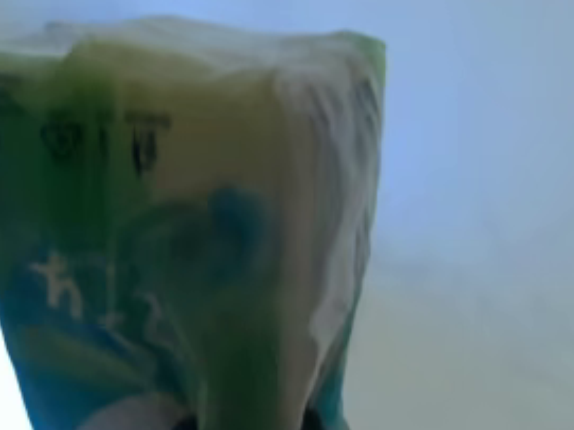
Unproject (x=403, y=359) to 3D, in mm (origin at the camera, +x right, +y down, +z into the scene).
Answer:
(52, 65, 312)

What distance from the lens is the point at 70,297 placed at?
0.085 metres

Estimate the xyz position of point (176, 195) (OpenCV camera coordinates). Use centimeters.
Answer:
(-1.2, -0.2, 7.3)

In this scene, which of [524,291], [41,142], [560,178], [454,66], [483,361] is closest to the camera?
[41,142]

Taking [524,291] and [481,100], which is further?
[524,291]

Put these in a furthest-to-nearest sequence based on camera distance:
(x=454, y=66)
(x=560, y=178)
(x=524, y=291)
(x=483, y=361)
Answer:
(x=483, y=361) → (x=524, y=291) → (x=560, y=178) → (x=454, y=66)

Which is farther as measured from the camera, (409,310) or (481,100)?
(409,310)

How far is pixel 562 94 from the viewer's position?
206mm

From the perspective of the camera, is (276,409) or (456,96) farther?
(456,96)

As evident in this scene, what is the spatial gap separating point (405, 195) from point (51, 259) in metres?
0.172

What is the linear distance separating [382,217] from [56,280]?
176 millimetres

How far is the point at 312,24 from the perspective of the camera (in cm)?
19.7

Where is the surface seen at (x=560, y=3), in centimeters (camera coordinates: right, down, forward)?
(7.1, -5.5, 18.6)

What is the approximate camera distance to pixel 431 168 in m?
0.230

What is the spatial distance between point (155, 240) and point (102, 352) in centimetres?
2.2

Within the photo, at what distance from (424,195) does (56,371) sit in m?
0.169

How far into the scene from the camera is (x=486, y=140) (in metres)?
0.220

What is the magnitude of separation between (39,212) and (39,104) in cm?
1.4

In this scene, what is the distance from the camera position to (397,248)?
26.0 centimetres

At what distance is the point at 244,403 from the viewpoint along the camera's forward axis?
78 mm

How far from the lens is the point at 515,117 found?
21.3cm

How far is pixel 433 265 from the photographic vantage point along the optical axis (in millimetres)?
265
